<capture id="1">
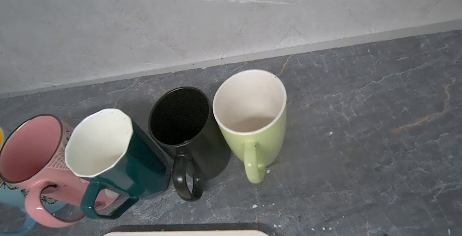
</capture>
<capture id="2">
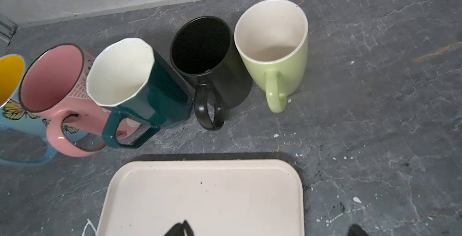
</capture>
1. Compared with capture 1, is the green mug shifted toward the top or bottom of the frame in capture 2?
top
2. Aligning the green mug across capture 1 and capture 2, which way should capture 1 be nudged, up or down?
up
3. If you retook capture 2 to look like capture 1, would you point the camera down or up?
up
